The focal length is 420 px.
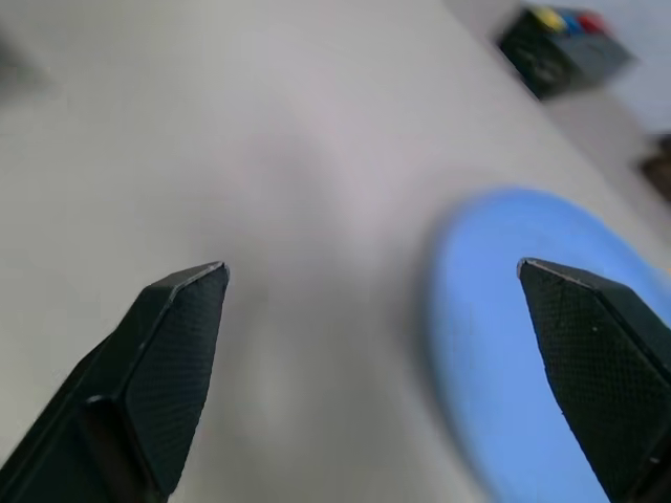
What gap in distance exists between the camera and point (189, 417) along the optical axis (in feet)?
0.249

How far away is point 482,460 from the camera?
159mm

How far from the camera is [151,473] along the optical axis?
64 millimetres

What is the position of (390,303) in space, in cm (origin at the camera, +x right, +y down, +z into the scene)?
(2.7, 2.4, 18.6)

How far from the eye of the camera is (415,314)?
187 mm

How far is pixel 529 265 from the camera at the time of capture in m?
0.097

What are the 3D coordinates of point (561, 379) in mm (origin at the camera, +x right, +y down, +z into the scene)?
(46, 26, 82)

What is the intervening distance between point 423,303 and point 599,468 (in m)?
0.120

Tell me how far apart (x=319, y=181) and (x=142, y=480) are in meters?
0.162

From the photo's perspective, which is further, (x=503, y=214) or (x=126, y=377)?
(x=503, y=214)

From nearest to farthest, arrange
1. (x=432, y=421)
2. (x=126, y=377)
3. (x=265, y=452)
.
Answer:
(x=126, y=377), (x=265, y=452), (x=432, y=421)

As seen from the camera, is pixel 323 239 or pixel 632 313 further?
pixel 323 239

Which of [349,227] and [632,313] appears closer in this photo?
[632,313]

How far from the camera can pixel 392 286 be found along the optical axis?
0.628ft

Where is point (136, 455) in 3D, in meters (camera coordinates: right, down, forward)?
(-0.029, 0.031, 0.061)

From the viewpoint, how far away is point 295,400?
0.140 m

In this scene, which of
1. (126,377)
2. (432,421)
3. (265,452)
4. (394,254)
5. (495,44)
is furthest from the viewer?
(495,44)

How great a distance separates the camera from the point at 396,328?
0.180 metres

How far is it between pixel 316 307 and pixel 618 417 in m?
0.114

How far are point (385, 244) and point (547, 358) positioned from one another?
0.393ft

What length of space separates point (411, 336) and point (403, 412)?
33 mm

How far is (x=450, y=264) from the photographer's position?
8.02 inches

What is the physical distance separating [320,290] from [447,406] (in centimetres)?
7.0
